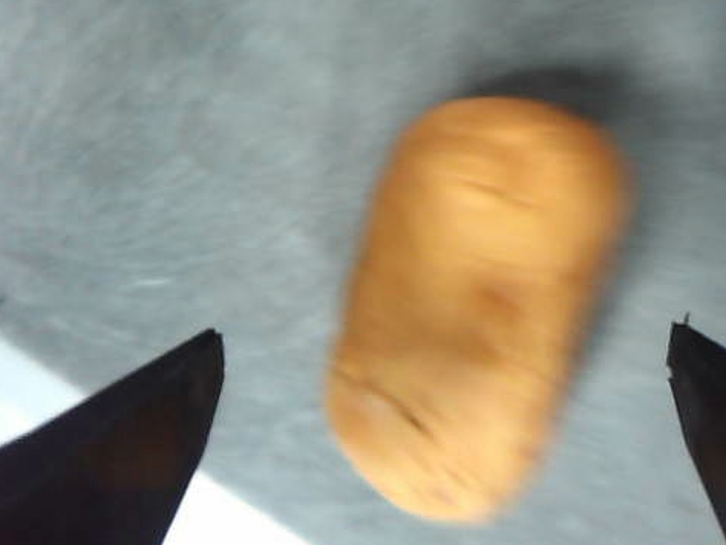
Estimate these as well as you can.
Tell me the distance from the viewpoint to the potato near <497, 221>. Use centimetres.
Roughly 11.8 cm from the viewpoint.

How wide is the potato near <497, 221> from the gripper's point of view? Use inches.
1.7 in or so.

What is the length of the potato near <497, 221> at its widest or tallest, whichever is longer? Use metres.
Approximately 0.084 m.

